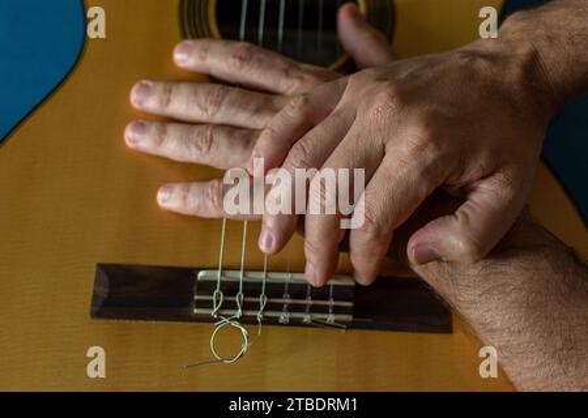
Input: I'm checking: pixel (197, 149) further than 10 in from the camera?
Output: Yes.
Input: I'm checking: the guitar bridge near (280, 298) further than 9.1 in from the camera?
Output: Yes.
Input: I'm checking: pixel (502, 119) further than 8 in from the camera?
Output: Yes.
